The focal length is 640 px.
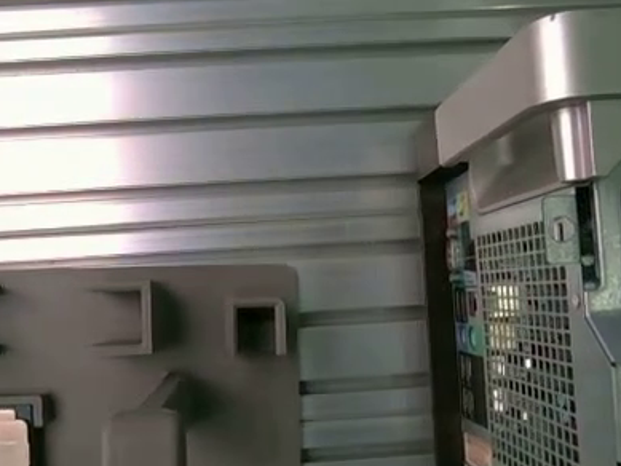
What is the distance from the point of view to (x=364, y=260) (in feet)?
1.246

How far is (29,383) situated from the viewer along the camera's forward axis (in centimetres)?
34.6

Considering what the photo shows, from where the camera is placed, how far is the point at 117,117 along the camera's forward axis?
0.372 m

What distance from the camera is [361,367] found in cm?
37.3

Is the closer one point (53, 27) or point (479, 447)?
point (479, 447)

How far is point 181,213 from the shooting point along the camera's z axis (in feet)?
1.219

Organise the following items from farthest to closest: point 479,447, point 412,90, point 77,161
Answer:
point 412,90 → point 77,161 → point 479,447

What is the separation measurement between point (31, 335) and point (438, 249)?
238mm

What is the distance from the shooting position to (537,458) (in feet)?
0.880

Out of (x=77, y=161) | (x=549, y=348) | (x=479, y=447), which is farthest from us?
(x=77, y=161)

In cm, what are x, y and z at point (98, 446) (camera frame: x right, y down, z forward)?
(-12.2, 12.2, 34.6)

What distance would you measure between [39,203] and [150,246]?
7.1 centimetres

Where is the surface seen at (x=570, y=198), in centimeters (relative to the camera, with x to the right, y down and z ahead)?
(9.1, -1.2, 23.2)

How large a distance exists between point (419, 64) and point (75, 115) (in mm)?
207

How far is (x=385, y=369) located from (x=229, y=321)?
10.7 cm

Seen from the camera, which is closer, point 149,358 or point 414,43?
point 149,358

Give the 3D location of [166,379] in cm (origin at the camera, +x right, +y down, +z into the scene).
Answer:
(-7.8, 7.9, 33.4)

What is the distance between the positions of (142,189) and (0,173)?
8.5 cm

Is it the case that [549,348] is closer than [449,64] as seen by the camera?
Yes

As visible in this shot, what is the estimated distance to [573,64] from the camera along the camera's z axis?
222mm

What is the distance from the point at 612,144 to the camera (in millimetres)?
223

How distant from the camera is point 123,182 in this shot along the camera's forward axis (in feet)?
1.210

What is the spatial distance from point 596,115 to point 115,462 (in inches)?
8.02
